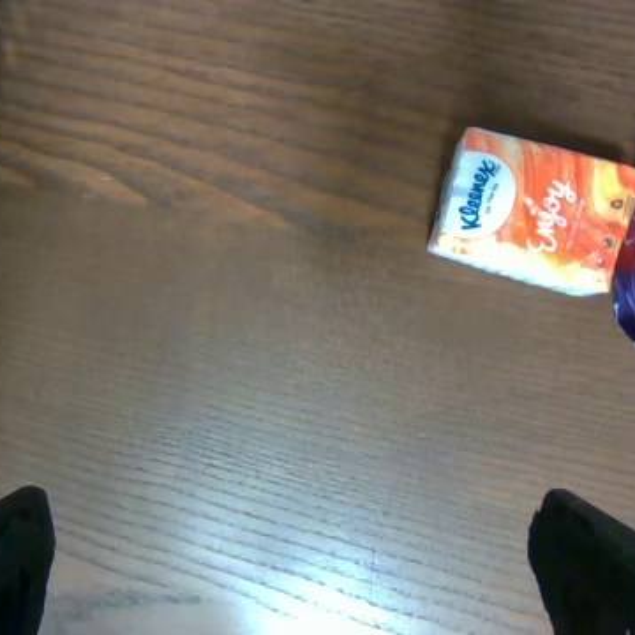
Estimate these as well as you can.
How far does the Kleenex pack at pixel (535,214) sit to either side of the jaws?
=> 100mm to the right.
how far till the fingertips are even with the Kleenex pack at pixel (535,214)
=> 155mm.
